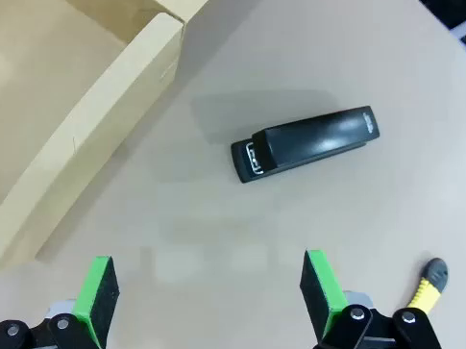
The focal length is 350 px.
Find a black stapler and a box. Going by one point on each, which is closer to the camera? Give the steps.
Black stapler: at (279, 148), depth ≈ 22.2 cm
Box: at (40, 29), depth ≈ 26.5 cm
Compare the depths: 22.2 < 26.5
Closer: black stapler
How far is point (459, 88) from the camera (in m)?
0.324
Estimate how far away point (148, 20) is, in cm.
22.0
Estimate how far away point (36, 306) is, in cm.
23.0
